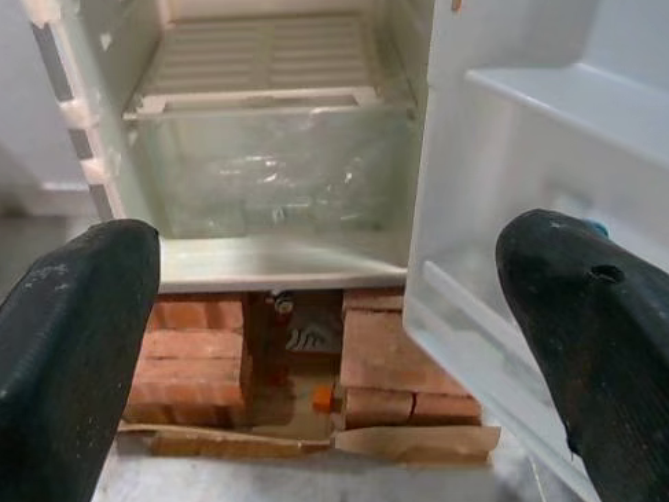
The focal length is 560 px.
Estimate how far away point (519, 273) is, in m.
0.092
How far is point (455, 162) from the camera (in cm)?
53.4
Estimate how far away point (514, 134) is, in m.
0.488
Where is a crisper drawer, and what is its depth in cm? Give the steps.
Position in the image: (239, 169)
Opposite edges: (153, 174), (403, 165)
Apparent size = sqrt((403 - 153)^2 + (174 - 165)^2) = 250 px
Real size: about 36.0 cm
Depth = focal length * real size / apparent size = 560 * 36.0 / 250 = 80.6 cm
